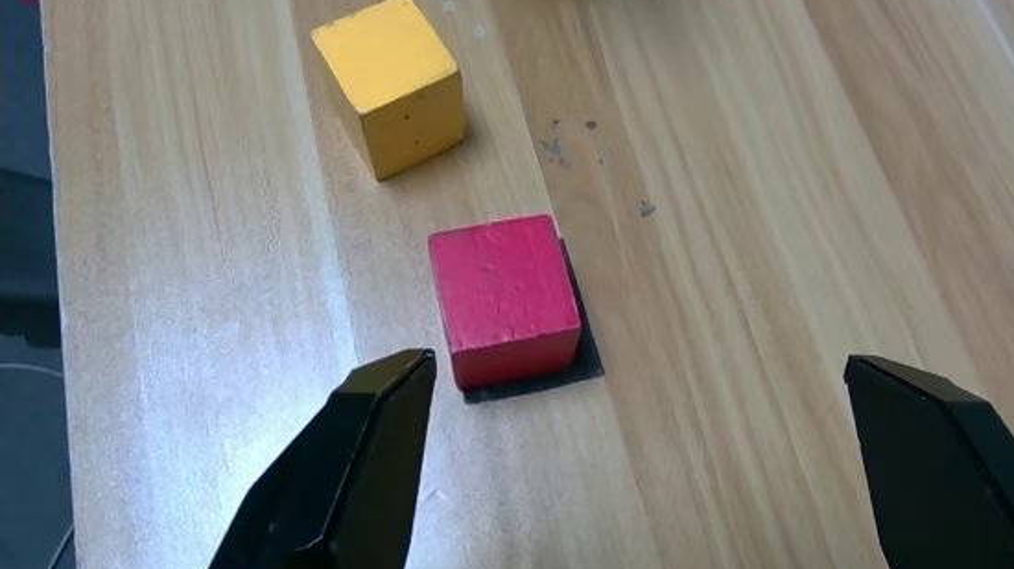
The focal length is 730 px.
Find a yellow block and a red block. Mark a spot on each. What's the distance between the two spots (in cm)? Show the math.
Yellow block: at (389, 81), depth ≈ 24.1 cm
Red block: at (504, 297), depth ≈ 21.8 cm
Difference across the image ≈ 8.3 cm
Depth difference = 24.1 − 21.8 = 2.3 cm
Straight-line distance = √(difference across the image² + depth difference²) = √(8.3² + 2.3²) = 8.6 cm
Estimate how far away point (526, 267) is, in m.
0.222
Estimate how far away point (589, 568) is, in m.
0.229
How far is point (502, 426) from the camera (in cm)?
24.3
